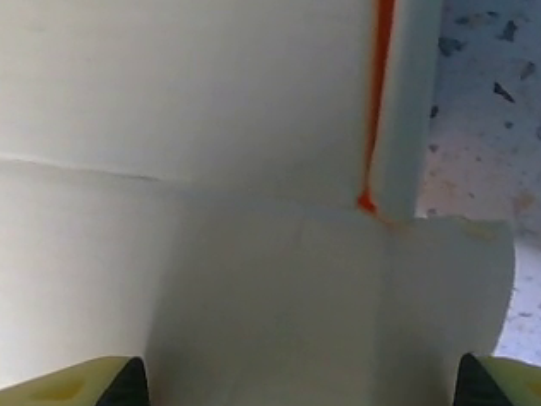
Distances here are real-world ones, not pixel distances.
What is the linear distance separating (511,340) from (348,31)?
0.074m

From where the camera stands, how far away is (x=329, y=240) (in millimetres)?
82

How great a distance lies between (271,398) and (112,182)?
0.035m

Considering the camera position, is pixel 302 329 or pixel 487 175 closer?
pixel 302 329

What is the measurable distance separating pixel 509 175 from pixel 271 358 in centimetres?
5.4

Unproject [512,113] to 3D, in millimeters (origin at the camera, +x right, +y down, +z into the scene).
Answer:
(41, -15, 110)

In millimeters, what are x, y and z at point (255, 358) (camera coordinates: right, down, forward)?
(-2, 20, 89)

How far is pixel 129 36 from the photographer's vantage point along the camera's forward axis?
8.5 cm

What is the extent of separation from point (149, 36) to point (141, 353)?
4.3cm

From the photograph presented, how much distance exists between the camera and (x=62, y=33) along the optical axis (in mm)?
88

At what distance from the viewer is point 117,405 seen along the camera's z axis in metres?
0.083

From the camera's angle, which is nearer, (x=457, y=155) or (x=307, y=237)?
(x=307, y=237)

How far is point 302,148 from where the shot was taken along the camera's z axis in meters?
0.081

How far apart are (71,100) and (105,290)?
0.087 feet

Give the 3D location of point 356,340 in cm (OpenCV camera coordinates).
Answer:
(1.1, 1.7, 8.4)

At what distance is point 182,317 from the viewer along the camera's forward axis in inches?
3.60

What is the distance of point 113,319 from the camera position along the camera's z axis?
9.6cm

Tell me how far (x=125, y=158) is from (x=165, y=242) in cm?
1.2

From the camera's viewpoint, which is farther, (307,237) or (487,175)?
(487,175)

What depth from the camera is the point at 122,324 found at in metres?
0.095

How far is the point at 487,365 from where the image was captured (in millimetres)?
85
